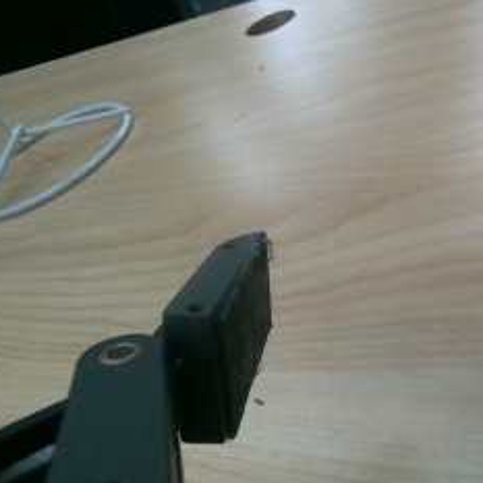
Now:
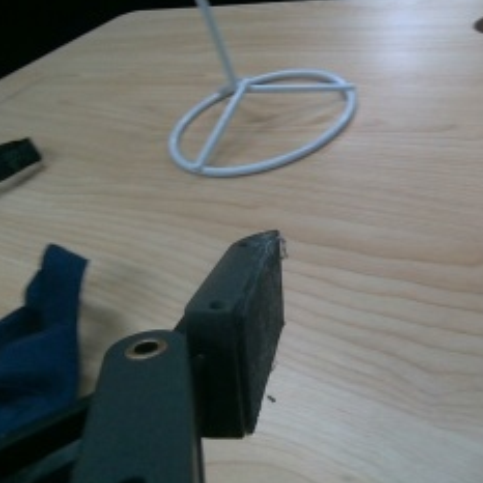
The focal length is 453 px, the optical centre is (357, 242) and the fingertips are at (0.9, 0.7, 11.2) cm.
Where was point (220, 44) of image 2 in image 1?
out of view
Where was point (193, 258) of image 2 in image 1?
out of view
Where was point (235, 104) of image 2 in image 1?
[9, 151]
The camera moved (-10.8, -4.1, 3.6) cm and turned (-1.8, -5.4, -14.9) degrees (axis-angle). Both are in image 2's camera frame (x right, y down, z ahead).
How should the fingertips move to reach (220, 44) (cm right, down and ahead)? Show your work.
Same point in image 1: out of view, so can't triangulate
Depth by eye ~ 29.0 cm
Right of the camera = (x - centre x) * depth / focal length = (220 - 357) * 29.0 / 453 = -8.8 cm
Down from the camera = (y - centre y) * depth / focal length = (44 - 242) * 29.0 / 453 = -12.7 cm
From the fingertips = (right, down, depth) - fingertips = (-8.8, -12.7, 29.0) - (0.9, 0.7, 11.2) = (-9.7, -13.4, 17.8) cm
If I closed now, would that point be between the fingertips? no
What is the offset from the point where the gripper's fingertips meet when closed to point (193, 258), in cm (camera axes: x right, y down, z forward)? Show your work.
Same point in image 1: out of view, so can't triangulate
Depth by eye ~ 23.4 cm
Right of the camera = (x - centre x) * depth / focal length = (193 - 357) * 23.4 / 453 = -8.5 cm
Down from the camera = (y - centre y) * depth / focal length = (258 - 242) * 23.4 / 453 = 0.8 cm
From the fingertips = (right, down, depth) - fingertips = (-8.5, 0.8, 23.4) - (0.9, 0.7, 11.2) = (-9.4, 0.1, 12.2) cm
If I closed now, would that point be between the fingertips? no
